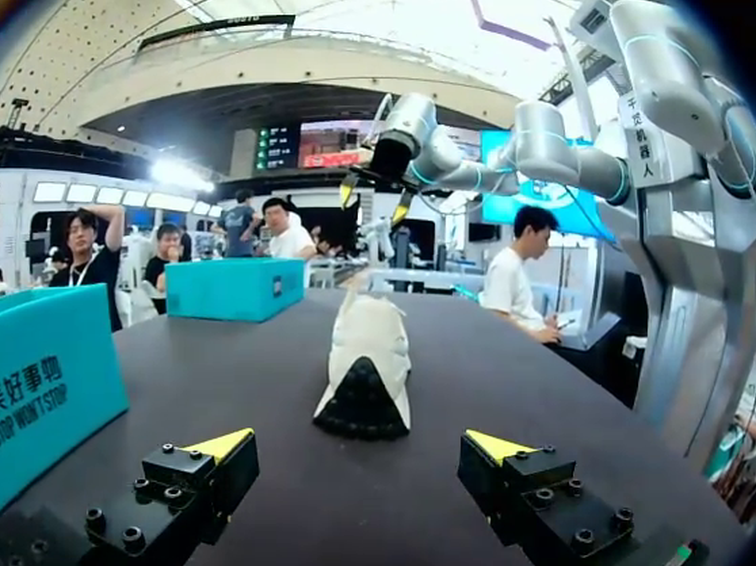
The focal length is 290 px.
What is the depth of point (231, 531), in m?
0.133
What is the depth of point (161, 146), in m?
4.222
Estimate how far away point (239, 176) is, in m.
5.385
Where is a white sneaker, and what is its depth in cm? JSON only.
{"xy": [365, 362], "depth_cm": 23.1}
